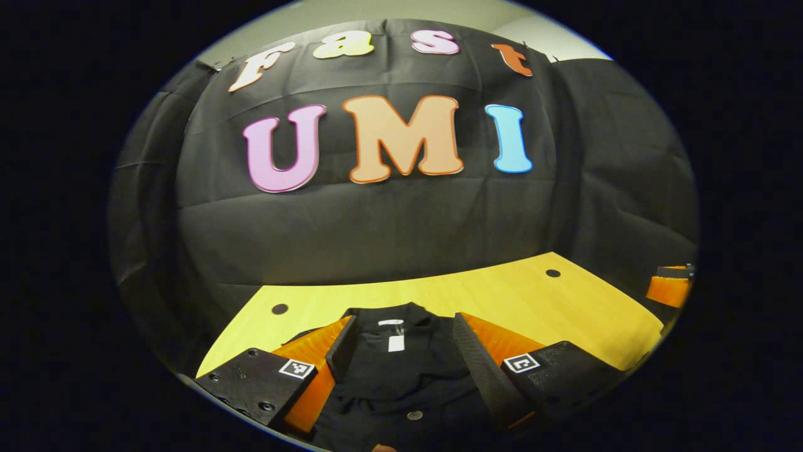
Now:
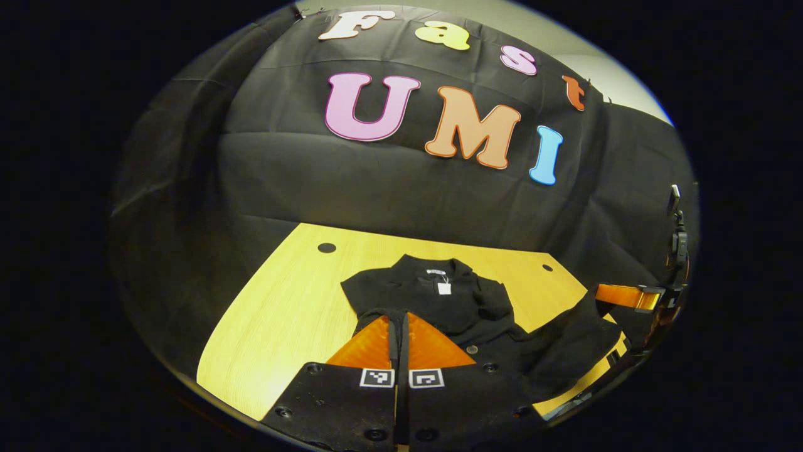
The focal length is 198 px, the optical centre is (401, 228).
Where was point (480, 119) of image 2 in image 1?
[406, 122]
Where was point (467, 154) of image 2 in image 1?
[405, 169]
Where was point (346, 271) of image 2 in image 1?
[292, 332]
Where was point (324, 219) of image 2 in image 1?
[282, 278]
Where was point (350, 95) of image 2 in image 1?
[264, 144]
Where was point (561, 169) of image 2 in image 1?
[533, 148]
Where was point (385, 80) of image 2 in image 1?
[290, 117]
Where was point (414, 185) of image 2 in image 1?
[355, 223]
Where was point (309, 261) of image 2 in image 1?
[262, 325]
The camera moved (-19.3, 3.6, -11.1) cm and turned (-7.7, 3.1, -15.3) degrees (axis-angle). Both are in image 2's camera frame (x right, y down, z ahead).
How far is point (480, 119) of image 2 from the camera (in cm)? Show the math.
Same point in image 1: (406, 122)
Lens distortion: too large to triangulate
Depth by eye ≈ 57.8 cm
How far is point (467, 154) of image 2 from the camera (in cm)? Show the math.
Same point in image 1: (405, 169)
Lens distortion: too large to triangulate
Depth by eye ≈ 63.4 cm
